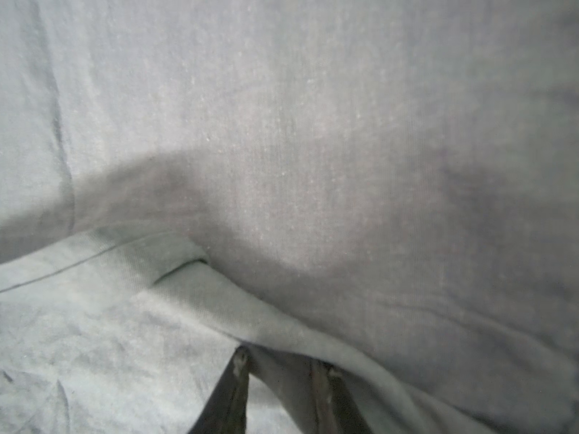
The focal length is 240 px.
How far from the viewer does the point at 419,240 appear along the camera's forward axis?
0.276 feet

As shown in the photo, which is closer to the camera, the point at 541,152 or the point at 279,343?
the point at 541,152

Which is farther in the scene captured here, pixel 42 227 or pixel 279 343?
pixel 42 227

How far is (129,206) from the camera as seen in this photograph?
0.116 m

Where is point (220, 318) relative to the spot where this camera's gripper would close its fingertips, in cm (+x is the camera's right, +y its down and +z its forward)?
(-2.2, -1.2, 0.5)

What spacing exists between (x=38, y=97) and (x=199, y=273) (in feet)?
0.455

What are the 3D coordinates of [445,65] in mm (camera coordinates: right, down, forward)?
(46, -42, 76)

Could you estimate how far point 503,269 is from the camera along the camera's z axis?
3.11 inches

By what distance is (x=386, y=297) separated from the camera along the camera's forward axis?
89 millimetres

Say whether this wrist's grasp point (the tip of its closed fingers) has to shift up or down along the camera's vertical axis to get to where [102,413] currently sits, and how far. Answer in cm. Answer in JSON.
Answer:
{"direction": "down", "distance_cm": 5.1}

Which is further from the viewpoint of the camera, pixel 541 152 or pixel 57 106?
pixel 57 106

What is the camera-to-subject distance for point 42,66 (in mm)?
130

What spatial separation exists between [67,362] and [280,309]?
0.132m

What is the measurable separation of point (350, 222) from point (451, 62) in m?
0.054

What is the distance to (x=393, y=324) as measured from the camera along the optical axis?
8.8cm

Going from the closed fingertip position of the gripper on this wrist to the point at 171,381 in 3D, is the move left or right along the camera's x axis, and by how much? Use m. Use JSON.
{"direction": "left", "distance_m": 0.051}

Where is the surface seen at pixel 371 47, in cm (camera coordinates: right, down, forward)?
(2.6, -5.1, 8.0)

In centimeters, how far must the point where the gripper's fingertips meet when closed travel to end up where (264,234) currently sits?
4.5

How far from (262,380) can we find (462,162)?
9.9cm

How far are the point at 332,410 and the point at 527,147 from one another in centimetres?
8.7

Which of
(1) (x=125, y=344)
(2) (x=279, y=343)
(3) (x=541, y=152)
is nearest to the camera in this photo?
(3) (x=541, y=152)

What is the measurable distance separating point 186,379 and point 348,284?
0.088 m

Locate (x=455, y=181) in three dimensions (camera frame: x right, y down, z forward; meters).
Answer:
(0.051, -0.010, 0.079)

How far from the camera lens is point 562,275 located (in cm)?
7.3

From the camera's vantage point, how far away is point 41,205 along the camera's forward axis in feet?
0.440

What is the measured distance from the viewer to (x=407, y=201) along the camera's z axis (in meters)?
0.083

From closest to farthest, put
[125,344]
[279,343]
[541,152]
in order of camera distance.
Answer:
[541,152] < [279,343] < [125,344]
